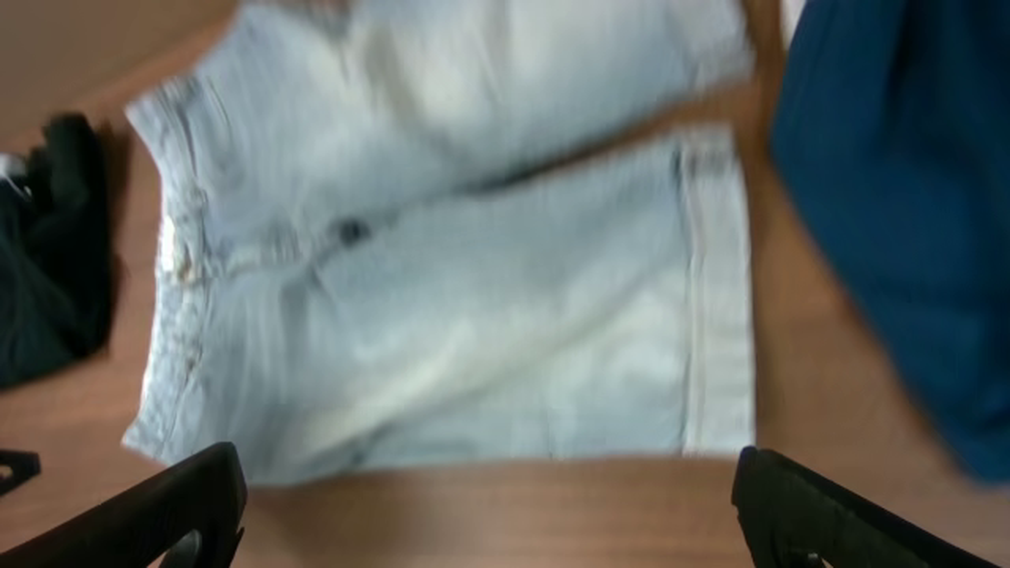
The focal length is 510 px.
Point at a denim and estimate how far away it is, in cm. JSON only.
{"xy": [422, 313], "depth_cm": 37.4}
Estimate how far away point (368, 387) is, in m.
0.383
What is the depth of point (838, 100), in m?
0.267
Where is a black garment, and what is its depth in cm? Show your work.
Location: (54, 221)
Edge pixels: (56, 119), (56, 369)
Span in the image = 369 - 119 = 250 px
Physical span ~ 25.3 cm
Depth = focal length * physical span / span in the image = 510 * 25.3 / 250 = 51.6 cm
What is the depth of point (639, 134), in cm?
33.0
